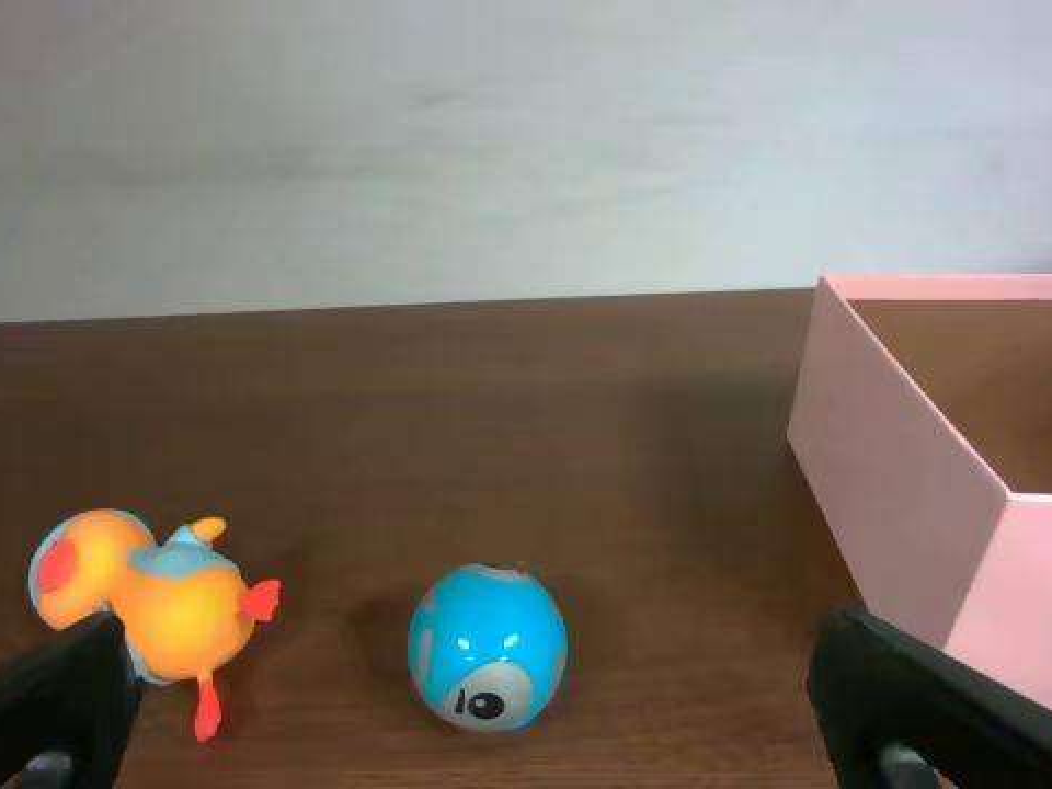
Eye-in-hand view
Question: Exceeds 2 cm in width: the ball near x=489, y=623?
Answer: yes

